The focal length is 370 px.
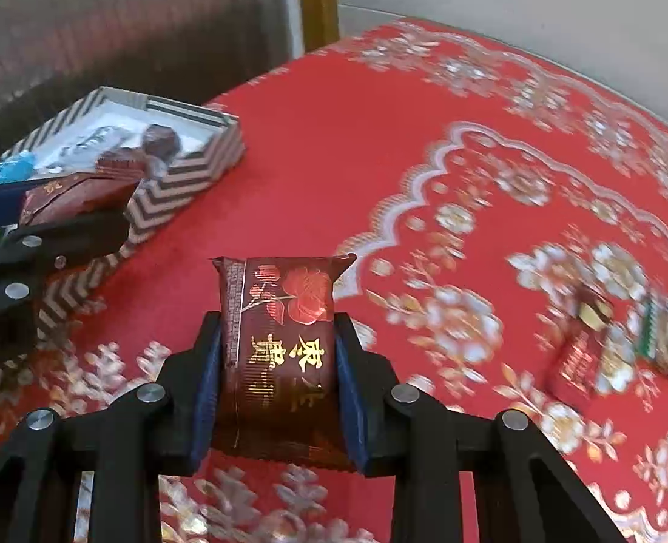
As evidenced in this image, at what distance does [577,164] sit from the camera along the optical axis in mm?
298

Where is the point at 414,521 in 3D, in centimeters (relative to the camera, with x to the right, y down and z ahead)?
(1.5, 4.1, 5.1)

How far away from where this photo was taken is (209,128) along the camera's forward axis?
0.283 m

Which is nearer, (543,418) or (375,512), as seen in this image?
(375,512)

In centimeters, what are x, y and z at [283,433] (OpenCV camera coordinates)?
(-1.4, 4.8, 10.3)

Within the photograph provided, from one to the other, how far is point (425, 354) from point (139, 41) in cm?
53.3

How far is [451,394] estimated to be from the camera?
0.180 meters

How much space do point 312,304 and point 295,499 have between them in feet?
0.335

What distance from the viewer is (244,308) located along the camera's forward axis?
108mm

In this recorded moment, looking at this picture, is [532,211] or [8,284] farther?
[532,211]

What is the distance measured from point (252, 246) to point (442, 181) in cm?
15.2

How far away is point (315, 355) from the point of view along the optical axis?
4.11 inches

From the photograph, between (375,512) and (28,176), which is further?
(28,176)

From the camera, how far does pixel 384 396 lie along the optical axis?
0.084m

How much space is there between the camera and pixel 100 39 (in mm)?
352

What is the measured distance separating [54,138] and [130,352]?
289mm

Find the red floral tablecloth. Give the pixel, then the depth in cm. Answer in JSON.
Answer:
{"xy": [340, 155], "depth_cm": 29.3}

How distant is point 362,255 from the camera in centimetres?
23.1
